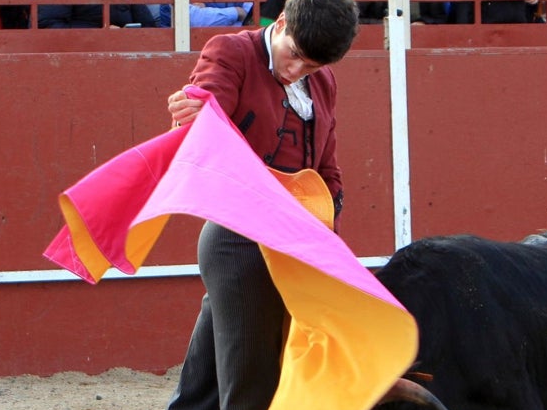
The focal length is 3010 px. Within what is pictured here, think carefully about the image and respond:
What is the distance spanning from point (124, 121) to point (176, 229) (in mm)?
614

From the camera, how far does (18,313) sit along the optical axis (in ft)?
50.2

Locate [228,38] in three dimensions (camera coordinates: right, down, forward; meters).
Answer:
(-0.11, -0.42, 7.57)

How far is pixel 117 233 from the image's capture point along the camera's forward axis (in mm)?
7701

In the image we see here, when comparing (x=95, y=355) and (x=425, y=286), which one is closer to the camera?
(x=425, y=286)

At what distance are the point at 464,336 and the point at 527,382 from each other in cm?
27

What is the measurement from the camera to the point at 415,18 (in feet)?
57.7

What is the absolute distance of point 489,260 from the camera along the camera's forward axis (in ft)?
26.2

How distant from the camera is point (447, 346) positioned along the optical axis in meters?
7.51

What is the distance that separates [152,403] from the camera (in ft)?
45.2

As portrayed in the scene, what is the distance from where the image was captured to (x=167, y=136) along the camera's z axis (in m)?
7.64

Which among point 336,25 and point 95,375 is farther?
point 95,375

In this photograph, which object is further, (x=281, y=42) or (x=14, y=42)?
(x=14, y=42)

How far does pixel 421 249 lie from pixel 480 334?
31cm

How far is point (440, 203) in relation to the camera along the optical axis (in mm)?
16197

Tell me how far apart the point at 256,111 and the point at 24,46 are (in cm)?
893

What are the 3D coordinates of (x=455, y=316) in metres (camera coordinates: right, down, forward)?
(0.46, 0.28, 7.56)

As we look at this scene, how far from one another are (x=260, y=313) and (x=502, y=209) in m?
8.92

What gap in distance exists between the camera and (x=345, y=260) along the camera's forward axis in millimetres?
6947

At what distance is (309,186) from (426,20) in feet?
33.2

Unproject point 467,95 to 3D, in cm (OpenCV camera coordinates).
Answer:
(105, -59, 1624)
